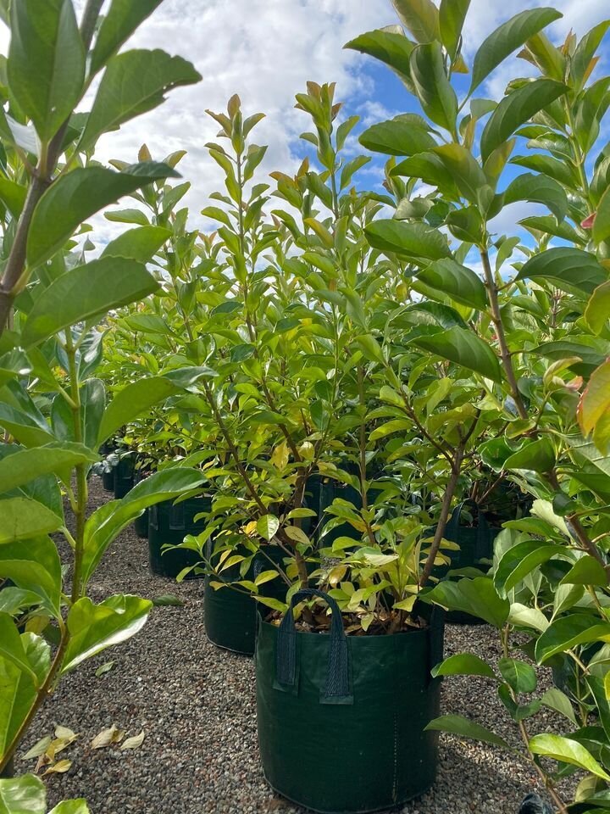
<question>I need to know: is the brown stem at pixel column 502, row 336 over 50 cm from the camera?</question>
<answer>Yes.</answer>
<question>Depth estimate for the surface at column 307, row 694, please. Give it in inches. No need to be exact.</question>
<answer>Approximately 59 in.</answer>
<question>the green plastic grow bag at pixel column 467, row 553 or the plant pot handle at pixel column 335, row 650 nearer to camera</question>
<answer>Should be the plant pot handle.</answer>
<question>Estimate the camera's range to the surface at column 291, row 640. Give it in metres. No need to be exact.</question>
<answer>Depth: 1.48 m.</answer>
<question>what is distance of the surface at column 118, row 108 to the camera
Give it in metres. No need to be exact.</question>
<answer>Maybe 0.76 m.</answer>
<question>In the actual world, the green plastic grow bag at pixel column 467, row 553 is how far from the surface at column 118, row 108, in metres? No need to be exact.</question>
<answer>My estimate is 1.87 m.</answer>
